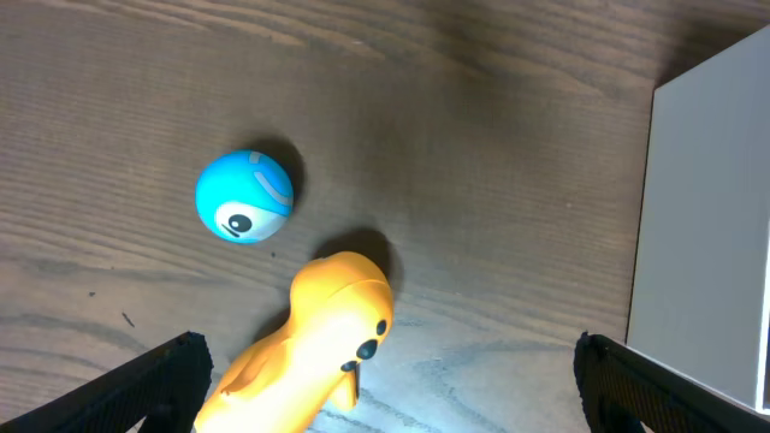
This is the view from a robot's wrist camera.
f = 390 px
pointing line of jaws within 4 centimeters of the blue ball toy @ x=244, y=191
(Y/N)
N

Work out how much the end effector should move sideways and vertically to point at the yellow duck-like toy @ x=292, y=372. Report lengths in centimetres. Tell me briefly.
The move is 5.1 centimeters to the left and 9.7 centimeters down.

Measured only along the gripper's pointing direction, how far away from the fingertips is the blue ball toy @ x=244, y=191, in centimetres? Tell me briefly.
Around 13.8 centimeters forward.

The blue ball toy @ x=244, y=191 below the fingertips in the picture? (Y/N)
N.

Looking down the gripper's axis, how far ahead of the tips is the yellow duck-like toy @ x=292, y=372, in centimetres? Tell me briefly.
That'd be 8.3 centimeters.

